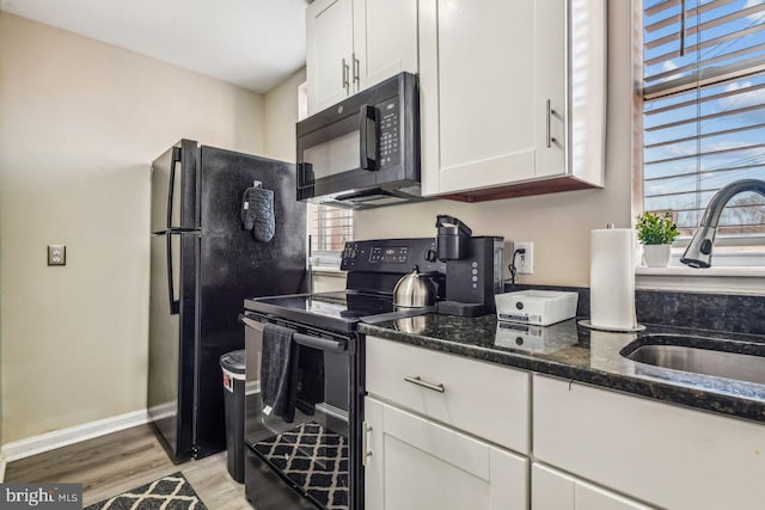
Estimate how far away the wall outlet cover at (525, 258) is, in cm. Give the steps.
Endpoints: (524, 241), (524, 274)
Real size ≈ 12.8 cm
Apparent size = 274 - 241 = 33 px
Focal length ≈ 390 px
Distance = focal length × real size / apparent size = 390 × 12.8 / 33 = 151.3 cm
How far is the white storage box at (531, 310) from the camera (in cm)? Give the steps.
Endpoints: (495, 307), (577, 307)
Real size ≈ 25.8 cm
Apparent size = 577 - 495 = 82 px
Distance = focal length × real size / apparent size = 390 × 25.8 / 82 = 122.7 cm
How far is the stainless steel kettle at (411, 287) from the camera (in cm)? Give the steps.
Endpoints: (392, 291), (436, 291)
Real size ≈ 16.8 cm
Apparent size = 436 - 392 = 44 px
Distance = focal length × real size / apparent size = 390 × 16.8 / 44 = 148.9 cm
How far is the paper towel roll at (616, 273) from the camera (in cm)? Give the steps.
Endpoints: (614, 228), (614, 330)
Real size ≈ 29.6 cm
Apparent size = 330 - 228 = 102 px
Distance = focal length × real size / apparent size = 390 × 29.6 / 102 = 113.2 cm
